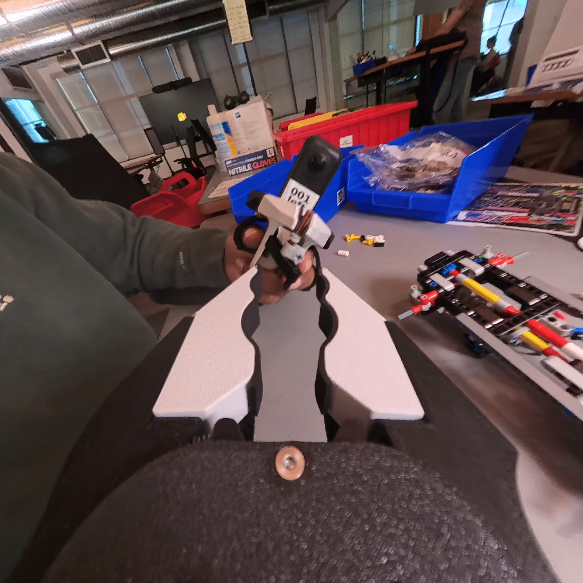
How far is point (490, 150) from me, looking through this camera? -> roughly 39.5 cm
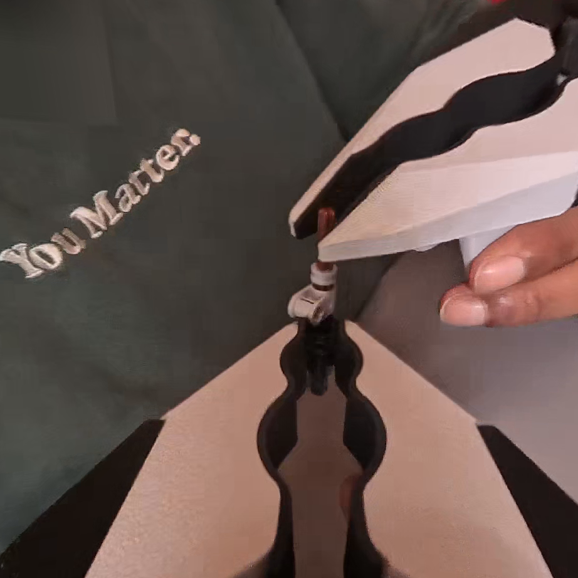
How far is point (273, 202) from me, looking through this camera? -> roughly 31.5 cm
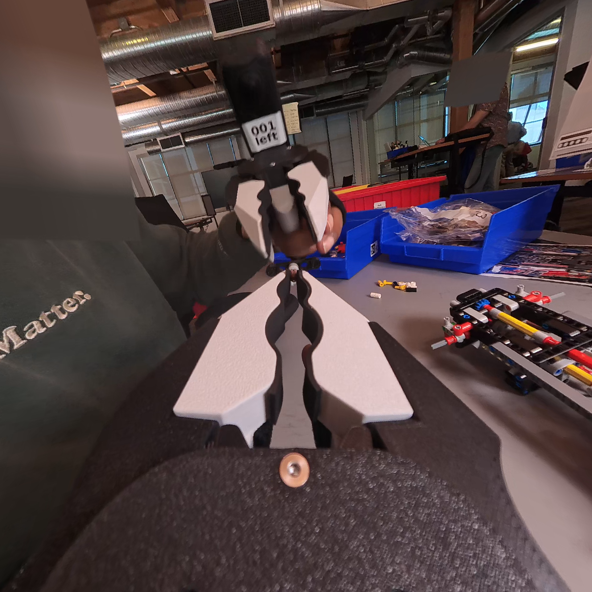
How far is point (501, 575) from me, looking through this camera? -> roughly 3.8 cm
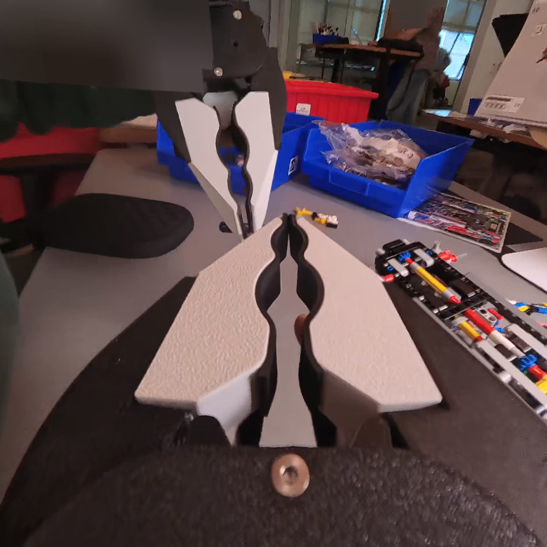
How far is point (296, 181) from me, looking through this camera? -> roughly 62.7 cm
